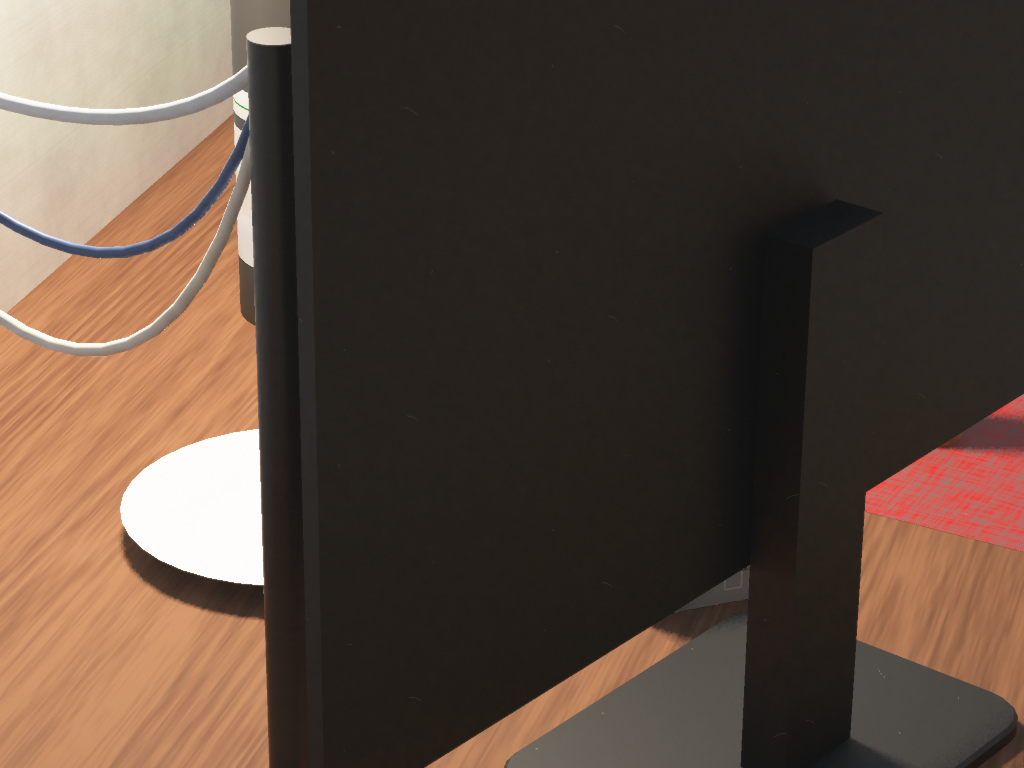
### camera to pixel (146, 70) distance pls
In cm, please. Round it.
209 cm, roughly.

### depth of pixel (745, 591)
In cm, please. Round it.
The camera is 158 cm from pixel (745, 591).

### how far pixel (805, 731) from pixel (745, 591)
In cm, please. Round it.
That's roughly 18 cm.

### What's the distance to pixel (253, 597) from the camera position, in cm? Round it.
Estimated at 159 cm.

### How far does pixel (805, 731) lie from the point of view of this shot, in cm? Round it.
The camera is 141 cm from pixel (805, 731).

